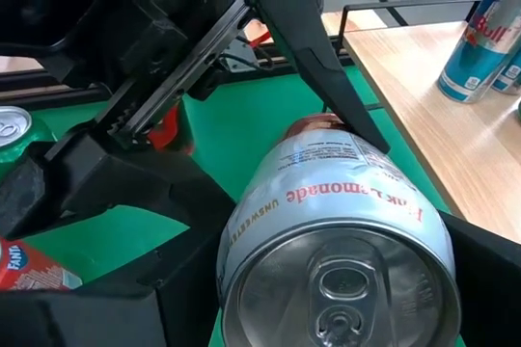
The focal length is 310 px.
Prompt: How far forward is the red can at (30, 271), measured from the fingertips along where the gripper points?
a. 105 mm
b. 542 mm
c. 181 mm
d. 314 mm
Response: a. 105 mm

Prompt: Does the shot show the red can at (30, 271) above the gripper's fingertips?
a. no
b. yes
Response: a. no

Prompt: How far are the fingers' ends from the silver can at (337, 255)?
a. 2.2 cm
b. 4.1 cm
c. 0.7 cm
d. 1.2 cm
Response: b. 4.1 cm

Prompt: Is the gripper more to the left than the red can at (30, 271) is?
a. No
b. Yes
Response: a. No

